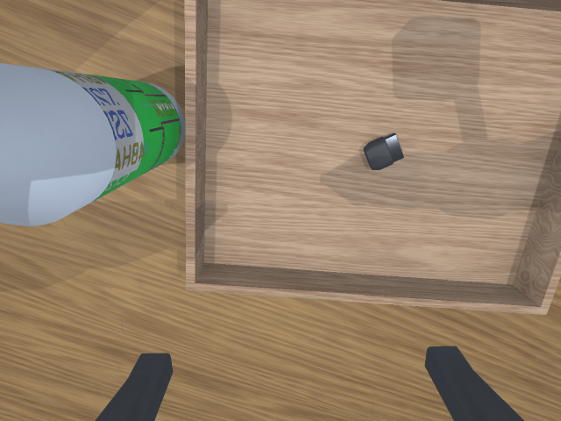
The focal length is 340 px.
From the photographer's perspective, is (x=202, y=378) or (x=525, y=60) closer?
(x=525, y=60)

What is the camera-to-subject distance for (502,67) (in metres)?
0.278

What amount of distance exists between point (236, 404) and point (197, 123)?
31.2 centimetres

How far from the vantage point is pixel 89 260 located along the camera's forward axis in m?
0.333

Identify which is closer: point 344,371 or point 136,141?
point 136,141

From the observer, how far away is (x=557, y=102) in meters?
0.286

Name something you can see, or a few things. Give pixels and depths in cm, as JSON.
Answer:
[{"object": "bottle", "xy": [77, 139], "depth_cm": 14.2}, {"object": "tray", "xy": [347, 91], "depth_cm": 28.4}, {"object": "plug", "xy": [383, 152], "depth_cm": 28.6}]

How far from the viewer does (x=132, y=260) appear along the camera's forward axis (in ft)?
1.093

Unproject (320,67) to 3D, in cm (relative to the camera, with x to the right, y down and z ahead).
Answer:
(3.2, -11.6, 27.8)

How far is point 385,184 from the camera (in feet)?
1.009

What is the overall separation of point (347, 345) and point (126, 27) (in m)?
0.357

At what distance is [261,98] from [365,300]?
19.3 centimetres

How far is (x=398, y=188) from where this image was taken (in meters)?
0.309

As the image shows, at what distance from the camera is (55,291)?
1.126 ft

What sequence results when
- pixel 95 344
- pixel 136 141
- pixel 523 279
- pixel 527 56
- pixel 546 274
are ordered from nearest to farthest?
pixel 136 141 → pixel 527 56 → pixel 546 274 → pixel 523 279 → pixel 95 344

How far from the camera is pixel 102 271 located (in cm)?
33.7

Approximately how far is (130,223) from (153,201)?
0.106 feet

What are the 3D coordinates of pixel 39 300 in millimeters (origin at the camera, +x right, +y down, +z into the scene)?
(-243, 90, 346)
